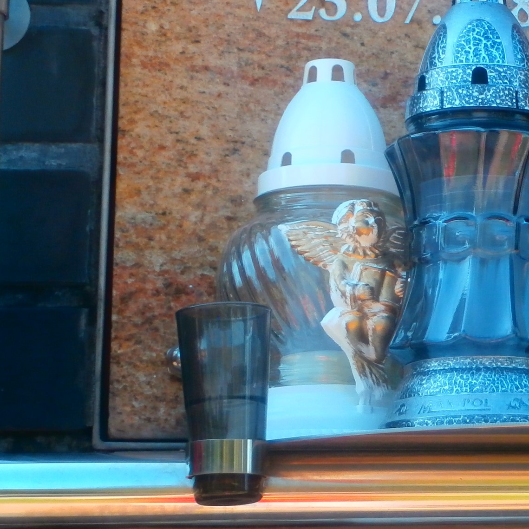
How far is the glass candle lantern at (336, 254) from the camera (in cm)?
138.6
